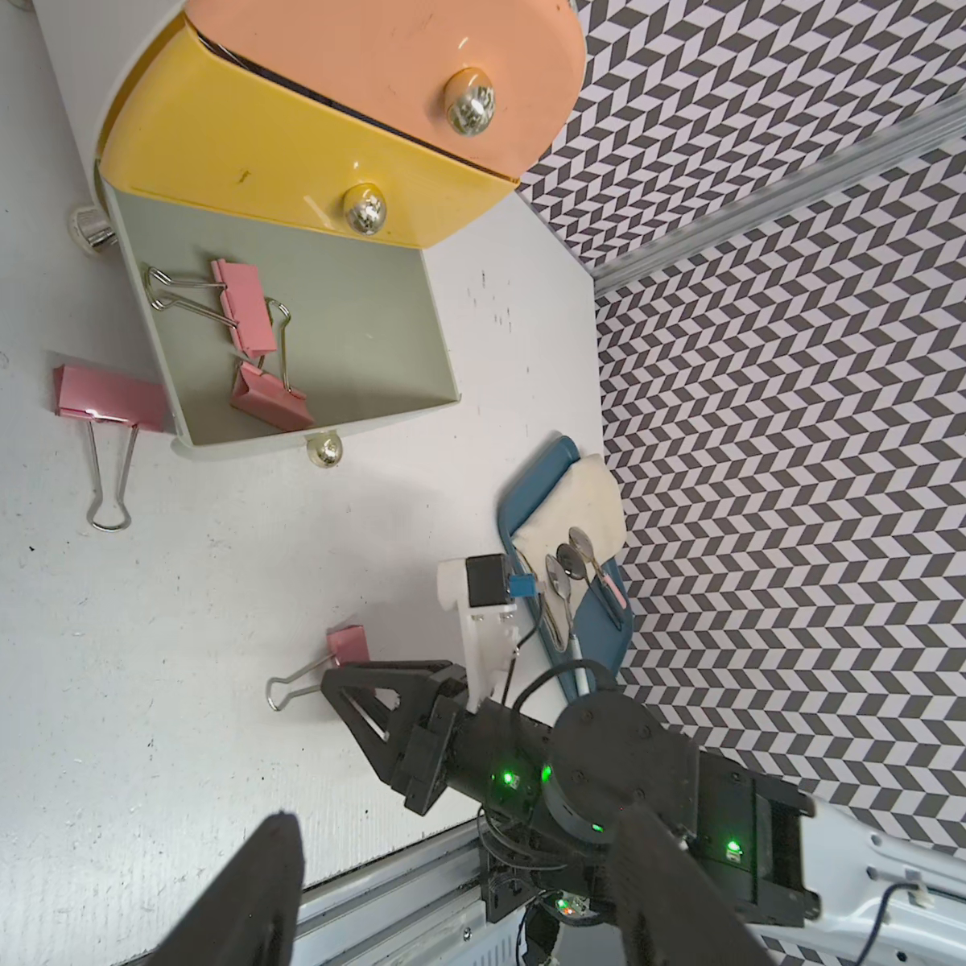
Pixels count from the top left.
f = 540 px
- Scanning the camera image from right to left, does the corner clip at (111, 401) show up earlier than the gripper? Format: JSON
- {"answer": "no"}
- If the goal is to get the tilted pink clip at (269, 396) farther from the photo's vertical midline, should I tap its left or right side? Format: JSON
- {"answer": "right"}
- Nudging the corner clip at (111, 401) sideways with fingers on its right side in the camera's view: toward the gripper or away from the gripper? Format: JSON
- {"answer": "away from the gripper"}
